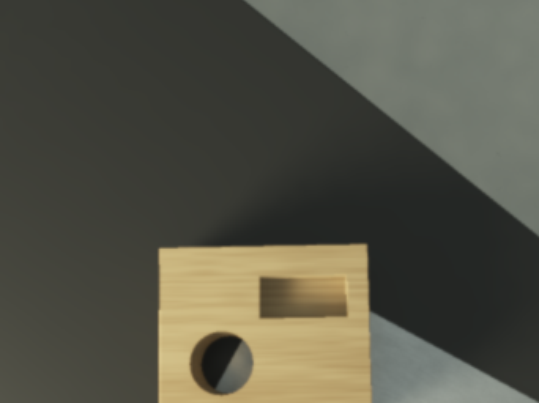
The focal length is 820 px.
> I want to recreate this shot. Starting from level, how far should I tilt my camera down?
~78 degrees.
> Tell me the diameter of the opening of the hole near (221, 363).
~4.3 centimeters.
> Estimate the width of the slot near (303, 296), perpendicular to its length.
~2.9 centimeters.
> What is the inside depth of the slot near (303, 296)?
~1.4 centimeters.
